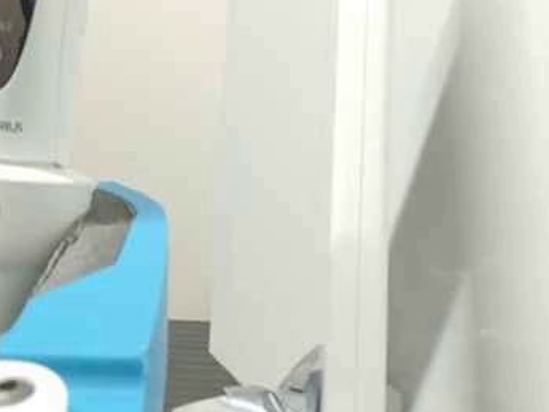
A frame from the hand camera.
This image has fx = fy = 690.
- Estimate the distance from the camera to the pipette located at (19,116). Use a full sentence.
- By my estimate, the pipette located at (19,116) is 4.7 in from the camera.
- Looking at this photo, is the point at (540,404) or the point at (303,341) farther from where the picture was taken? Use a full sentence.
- Of the point at (540,404) and the point at (303,341), the one farther from the camera is the point at (303,341).
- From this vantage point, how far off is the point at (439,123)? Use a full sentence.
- The range from the camera to the point at (439,123) is 13.1 in.
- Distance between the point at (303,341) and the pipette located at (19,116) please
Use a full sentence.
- In the real scene, the point at (303,341) and the pipette located at (19,116) are separated by 13.4 in, point to point.
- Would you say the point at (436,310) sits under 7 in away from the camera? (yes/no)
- no
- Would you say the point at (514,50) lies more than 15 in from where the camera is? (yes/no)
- no
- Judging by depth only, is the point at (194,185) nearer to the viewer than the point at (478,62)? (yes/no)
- no
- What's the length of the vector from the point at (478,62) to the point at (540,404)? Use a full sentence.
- The segment joining the point at (478,62) and the point at (540,404) has a length of 5.6 in.
